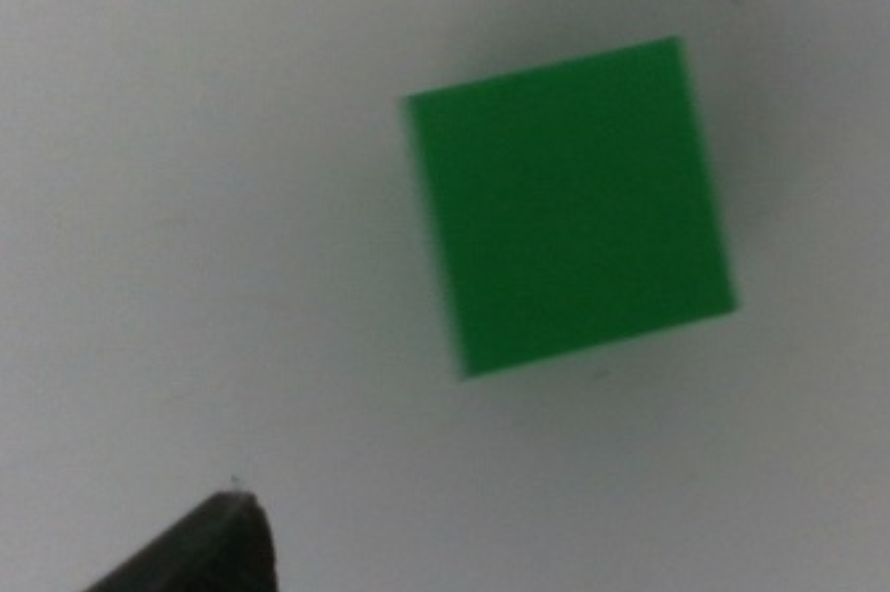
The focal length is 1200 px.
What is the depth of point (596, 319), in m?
0.207
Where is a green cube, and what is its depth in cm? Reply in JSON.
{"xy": [572, 203], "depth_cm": 20.4}
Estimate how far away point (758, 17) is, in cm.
26.1
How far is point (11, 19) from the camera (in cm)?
24.5
